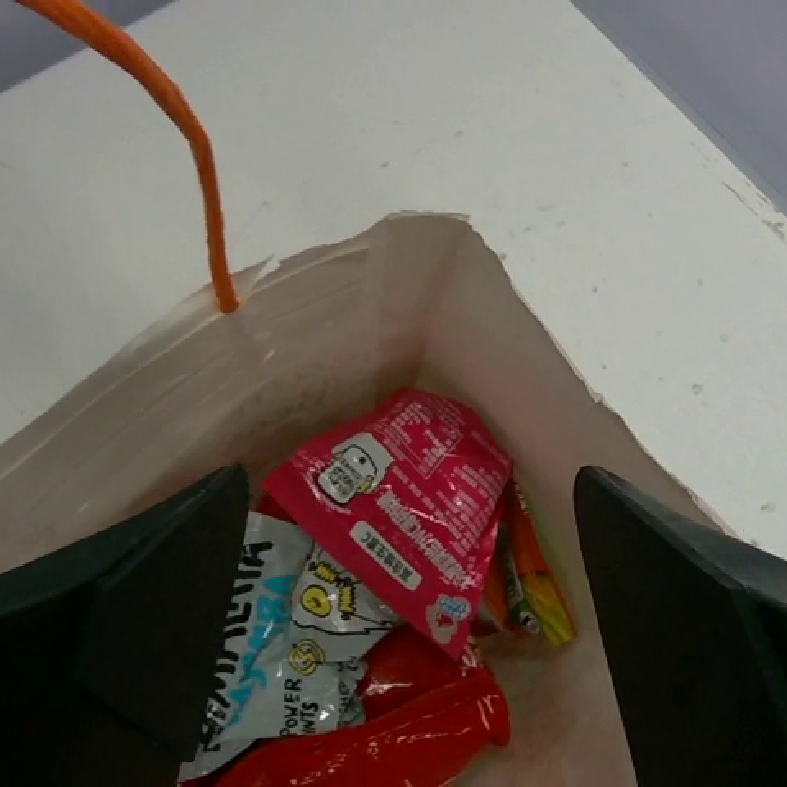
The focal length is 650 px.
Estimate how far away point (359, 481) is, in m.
0.23
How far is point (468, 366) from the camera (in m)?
0.23
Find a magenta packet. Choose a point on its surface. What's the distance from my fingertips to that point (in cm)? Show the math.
Where the fingertips would meet: pixel (410, 481), depth ≈ 14.9 cm
Magenta packet: pixel (404, 499), depth ≈ 23.6 cm
Forward = object depth - fingertip depth = 23.6 - 14.9 = 8.7 cm
Right of the fingertips ≈ -0.3 cm
Down from the fingertips ≈ 1.7 cm
Straight-line distance = sqrt(forward^2 + right^2 + down^2) = sqrt(8.7^2 + (-0.3)^2 + 1.7^2) = 8.9 cm
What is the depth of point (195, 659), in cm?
11.4
